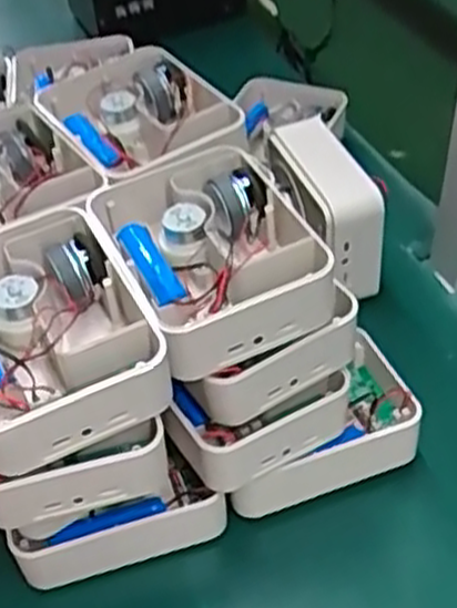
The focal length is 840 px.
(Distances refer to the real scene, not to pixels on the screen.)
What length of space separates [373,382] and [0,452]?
0.289 m

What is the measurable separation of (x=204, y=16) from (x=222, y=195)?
0.652m

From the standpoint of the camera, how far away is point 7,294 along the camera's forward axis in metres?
0.428

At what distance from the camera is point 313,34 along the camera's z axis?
3.399 ft

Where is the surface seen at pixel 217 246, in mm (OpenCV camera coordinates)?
(-6, -30, 444)

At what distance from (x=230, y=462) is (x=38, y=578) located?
132 mm

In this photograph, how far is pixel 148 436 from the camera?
421mm

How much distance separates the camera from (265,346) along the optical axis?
437 mm

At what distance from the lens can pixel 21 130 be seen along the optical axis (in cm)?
54.4

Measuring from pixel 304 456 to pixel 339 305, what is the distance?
0.098 m

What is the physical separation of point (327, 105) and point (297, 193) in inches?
7.24

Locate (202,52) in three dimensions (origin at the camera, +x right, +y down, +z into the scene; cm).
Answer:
(-3.3, -31.1, 108.0)

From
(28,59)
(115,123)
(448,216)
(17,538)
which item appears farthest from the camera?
(28,59)

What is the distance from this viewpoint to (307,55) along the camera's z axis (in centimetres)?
97.9

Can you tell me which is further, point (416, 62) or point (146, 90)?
point (416, 62)

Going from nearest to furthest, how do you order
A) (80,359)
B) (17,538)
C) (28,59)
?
1. (80,359)
2. (17,538)
3. (28,59)

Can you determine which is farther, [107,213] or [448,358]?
[448,358]

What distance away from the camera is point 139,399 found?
0.399 m

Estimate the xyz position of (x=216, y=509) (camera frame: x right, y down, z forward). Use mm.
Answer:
(-7, 121, 487)

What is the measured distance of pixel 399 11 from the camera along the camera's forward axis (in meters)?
1.096

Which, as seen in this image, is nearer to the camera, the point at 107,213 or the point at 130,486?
the point at 130,486

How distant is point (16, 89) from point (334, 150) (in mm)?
273

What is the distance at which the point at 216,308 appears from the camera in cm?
42.5
